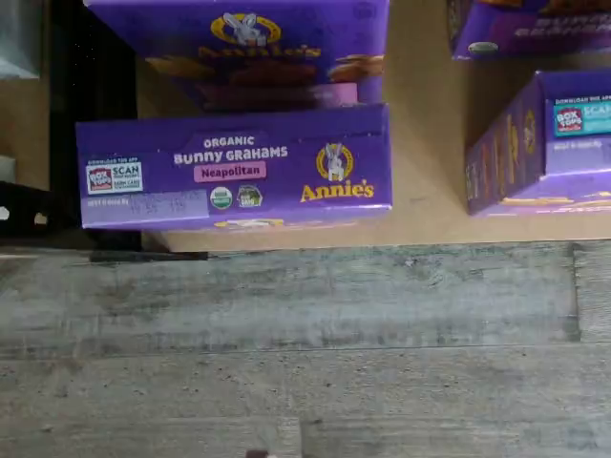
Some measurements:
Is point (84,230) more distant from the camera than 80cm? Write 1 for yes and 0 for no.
0
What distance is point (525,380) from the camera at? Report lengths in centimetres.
48.9
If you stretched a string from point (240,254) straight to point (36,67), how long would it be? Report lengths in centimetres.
22.5
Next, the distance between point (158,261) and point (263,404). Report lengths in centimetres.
16.1
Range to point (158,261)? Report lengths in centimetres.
53.4
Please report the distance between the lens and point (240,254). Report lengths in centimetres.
52.5
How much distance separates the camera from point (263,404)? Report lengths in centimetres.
51.3
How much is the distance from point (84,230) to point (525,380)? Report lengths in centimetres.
36.9
